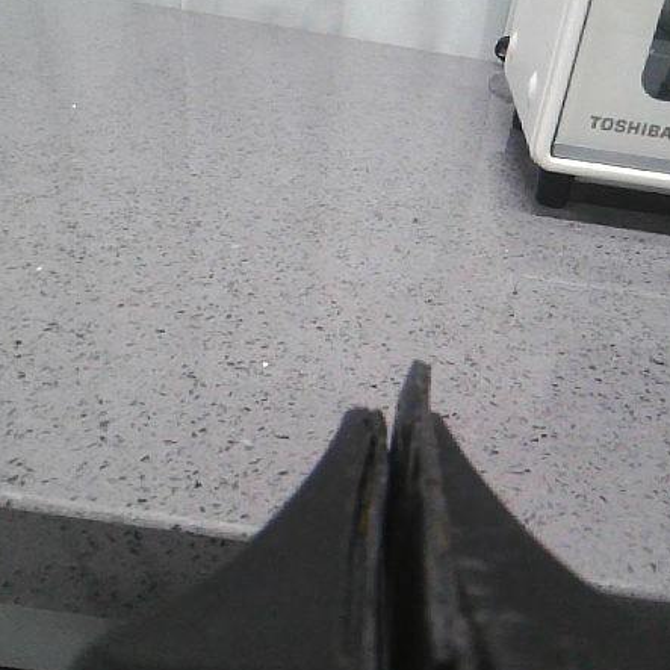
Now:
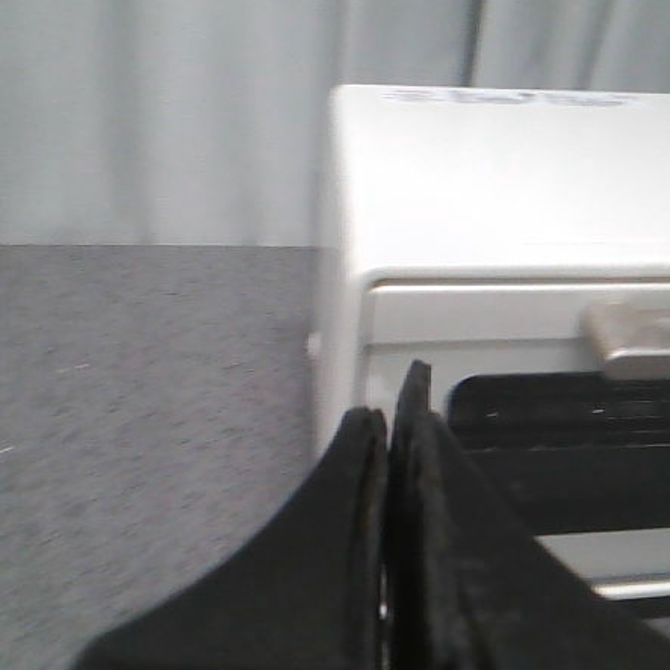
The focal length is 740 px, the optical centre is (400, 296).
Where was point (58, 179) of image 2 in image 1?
out of view
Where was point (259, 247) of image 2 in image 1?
[436, 52]
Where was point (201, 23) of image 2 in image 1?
out of view
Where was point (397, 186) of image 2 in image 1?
out of view
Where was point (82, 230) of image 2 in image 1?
[287, 12]
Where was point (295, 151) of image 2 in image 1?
out of view
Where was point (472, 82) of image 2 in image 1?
out of view
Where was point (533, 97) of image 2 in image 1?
out of view
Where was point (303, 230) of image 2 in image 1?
[478, 42]
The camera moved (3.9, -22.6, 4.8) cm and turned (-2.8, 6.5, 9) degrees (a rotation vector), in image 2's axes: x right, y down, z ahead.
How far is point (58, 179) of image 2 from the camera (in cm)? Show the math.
Match in image 1: out of view, so can't triangulate
Depth by eye ≈ 61.6 cm
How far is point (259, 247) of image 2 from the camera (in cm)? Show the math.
Match in image 1: (436, 52)
Lens distortion: small
Without the rotation = (436, 52) rotated by (2.8, -6.5, -9) degrees = (310, 14)
Disparity in y = 14 − 247 = -233 px
Pixels from centre = 14 − 296 = -282 px
Depth = (focal length × move down − pixels from centre × move ahead) ÷ disparity = (740 × (-22.6) − (-282) × 4.8) ÷ (-233) = (-16724 − (-1353.6)) ÷ (-233) = -15370.4 ÷ (-233) = 66.0 cm
